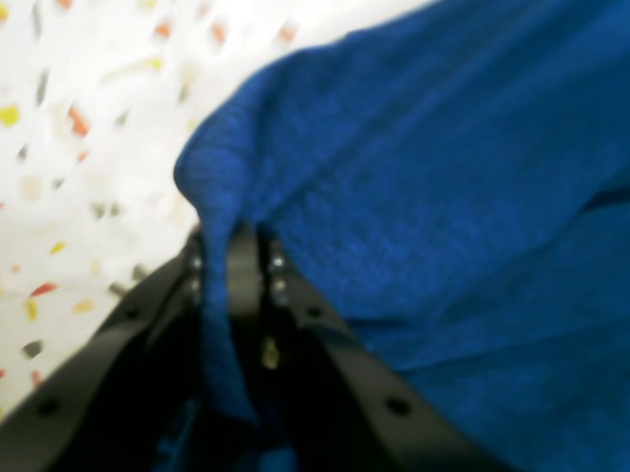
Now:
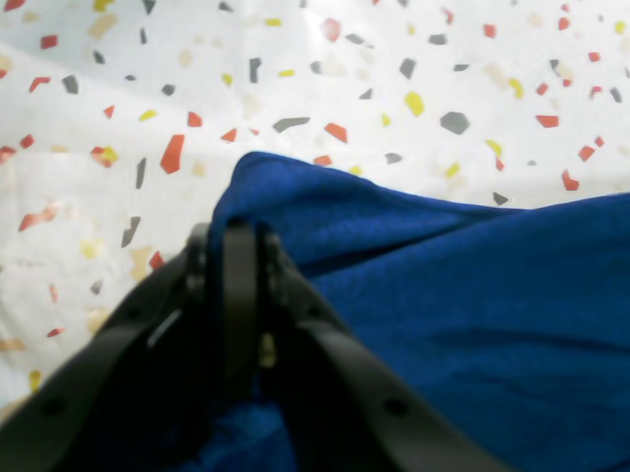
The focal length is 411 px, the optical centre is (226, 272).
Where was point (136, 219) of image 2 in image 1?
[45, 70]
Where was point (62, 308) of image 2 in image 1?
out of view
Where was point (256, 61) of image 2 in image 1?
out of view
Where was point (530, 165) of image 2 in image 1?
out of view
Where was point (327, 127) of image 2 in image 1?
out of view
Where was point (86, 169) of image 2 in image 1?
out of view
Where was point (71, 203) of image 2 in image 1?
out of view
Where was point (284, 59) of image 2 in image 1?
out of view
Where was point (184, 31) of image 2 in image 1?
out of view
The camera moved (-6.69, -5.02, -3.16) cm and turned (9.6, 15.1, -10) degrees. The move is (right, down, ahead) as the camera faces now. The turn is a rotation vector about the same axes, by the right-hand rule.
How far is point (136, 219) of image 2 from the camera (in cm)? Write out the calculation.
Match in image 1: (45, 70)
Lens distortion: small
With the camera's turn undone = (45, 70) rotated by (-9.6, -15.1, 10) degrees = (-45, 87)
Disparity in x = -45 − 136 = -181 px
Pixels from centre = -45 − 226 = -271 px
Depth = (focal length × move right − pixels from centre × move ahead) ÷ disparity = (411 × (-6.69) − (-271) × (-3.16)) ÷ (-181) = (-2749.59 − 856.36) ÷ (-181) = -3605.95 ÷ (-181) = 19.9 cm
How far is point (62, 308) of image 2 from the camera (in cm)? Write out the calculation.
Match in image 1: out of view, so can't triangulate
Depth by eye ≈ 19.1 cm
